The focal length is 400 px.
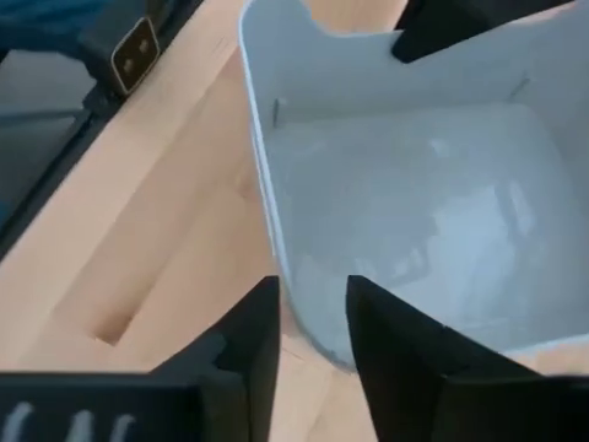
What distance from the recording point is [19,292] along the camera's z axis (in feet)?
0.81

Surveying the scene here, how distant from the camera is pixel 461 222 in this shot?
0.22m

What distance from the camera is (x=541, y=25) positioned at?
0.19 meters

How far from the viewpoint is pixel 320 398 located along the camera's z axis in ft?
0.90

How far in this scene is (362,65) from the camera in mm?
192

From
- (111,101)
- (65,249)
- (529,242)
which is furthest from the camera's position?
(111,101)

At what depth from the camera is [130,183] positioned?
0.909ft

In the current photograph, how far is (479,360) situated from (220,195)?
244 mm

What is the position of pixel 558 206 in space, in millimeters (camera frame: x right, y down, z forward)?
(144, -8, 224)

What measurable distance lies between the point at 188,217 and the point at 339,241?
0.12 meters

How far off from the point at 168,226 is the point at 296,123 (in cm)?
12.1

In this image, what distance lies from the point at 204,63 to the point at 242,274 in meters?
0.17

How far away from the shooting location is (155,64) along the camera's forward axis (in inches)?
11.83

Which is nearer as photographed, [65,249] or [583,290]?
[583,290]

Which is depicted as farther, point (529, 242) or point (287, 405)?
point (287, 405)

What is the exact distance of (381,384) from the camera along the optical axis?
0.265 feet

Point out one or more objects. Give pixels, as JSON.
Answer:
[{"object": "wall", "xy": [328, 334]}]

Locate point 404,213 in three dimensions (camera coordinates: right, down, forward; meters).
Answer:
(0.058, -0.004, 0.214)
